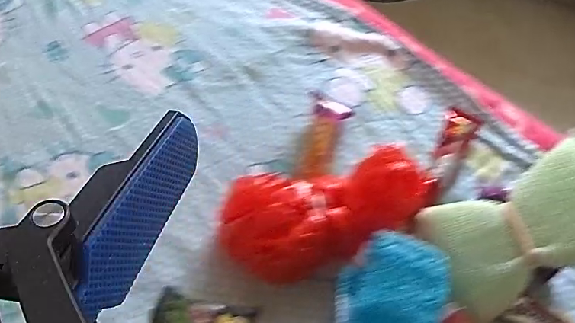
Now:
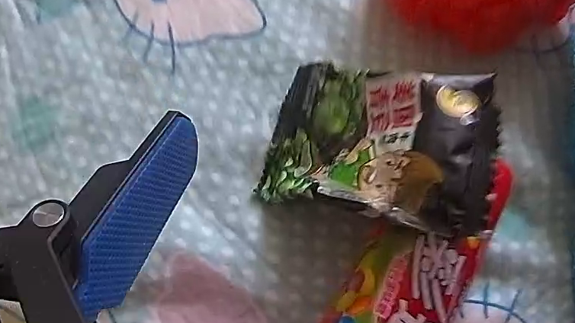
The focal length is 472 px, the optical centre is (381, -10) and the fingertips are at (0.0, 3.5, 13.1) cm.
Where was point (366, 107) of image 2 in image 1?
[191, 319]
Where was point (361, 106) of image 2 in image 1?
[188, 317]
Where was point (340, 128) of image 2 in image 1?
out of view
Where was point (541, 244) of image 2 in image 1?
out of view
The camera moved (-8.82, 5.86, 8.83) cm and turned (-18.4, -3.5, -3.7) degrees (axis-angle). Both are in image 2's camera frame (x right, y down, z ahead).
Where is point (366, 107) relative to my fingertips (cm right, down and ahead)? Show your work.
Same point in image 1: (191, 319)
Lens distortion: too large to triangulate
Depth by eye ≈ 13.9 cm
Right of the camera = (x - centre x) * depth / focal length = (366 - 381) * 13.9 / 472 = -0.4 cm
Down from the camera = (y - centre y) * depth / focal length = (107 - (-10)) * 13.9 / 472 = 3.4 cm
From the fingertips = (right, down, depth) - fingertips = (-0.4, 3.4, 13.9) - (0.0, 3.5, 13.1) = (-0.4, -0.1, 0.8) cm
Would closing now pinch that exact spot? maybe
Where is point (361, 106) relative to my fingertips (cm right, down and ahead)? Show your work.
Same point in image 1: (188, 317)
Lens distortion: too large to triangulate
Depth by eye ≈ 14.0 cm
Right of the camera = (x - centre x) * depth / focal length = (361 - 381) * 14.0 / 472 = -0.6 cm
Down from the camera = (y - centre y) * depth / focal length = (106 - (-10)) * 14.0 / 472 = 3.4 cm
From the fingertips = (right, down, depth) - fingertips = (-0.6, 3.4, 14.0) - (0.0, 3.5, 13.1) = (-0.6, -0.1, 0.9) cm
Would closing now pinch that exact spot? maybe
